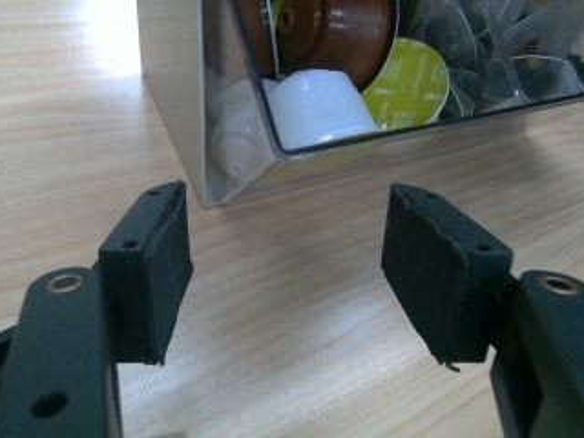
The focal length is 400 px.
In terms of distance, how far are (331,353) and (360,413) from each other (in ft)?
0.08

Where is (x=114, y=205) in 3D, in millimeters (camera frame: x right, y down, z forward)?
(-88, -7, 189)

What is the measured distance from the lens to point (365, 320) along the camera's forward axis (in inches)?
7.26

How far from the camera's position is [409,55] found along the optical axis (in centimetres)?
18.2

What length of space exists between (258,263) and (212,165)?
54 mm

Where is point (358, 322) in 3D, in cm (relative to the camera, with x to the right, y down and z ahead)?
(3.0, 4.7, 18.3)

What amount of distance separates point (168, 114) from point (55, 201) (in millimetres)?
77

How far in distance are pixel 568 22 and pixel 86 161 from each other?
295 millimetres

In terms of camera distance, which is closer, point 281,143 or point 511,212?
point 281,143

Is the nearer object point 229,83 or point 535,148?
point 229,83

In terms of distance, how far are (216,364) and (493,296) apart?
0.12m

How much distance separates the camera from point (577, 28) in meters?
0.26

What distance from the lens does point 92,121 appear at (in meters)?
0.22

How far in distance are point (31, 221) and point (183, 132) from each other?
0.08 metres

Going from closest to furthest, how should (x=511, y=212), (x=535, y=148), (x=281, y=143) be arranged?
(x=281, y=143) → (x=511, y=212) → (x=535, y=148)

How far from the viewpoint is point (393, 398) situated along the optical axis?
0.542ft

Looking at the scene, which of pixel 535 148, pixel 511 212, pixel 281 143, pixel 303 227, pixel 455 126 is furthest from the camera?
pixel 535 148

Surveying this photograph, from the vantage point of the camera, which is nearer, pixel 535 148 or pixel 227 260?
pixel 227 260

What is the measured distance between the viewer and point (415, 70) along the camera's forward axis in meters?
0.18

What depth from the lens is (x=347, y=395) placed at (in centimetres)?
16.2

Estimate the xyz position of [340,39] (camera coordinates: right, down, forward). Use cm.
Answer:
(1.8, -6.8, 15.1)

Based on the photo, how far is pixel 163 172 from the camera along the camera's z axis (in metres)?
0.21

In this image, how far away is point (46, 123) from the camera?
21.1cm
